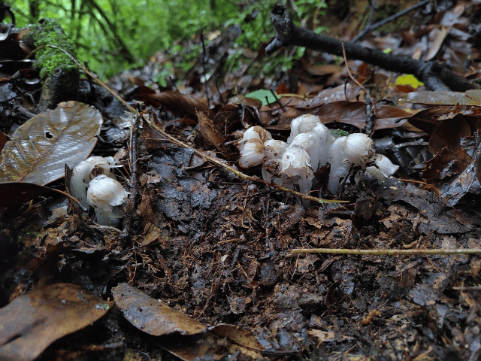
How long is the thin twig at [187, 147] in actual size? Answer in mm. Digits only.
209
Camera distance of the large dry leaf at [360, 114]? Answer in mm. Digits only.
305
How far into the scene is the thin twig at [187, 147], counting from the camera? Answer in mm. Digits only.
264
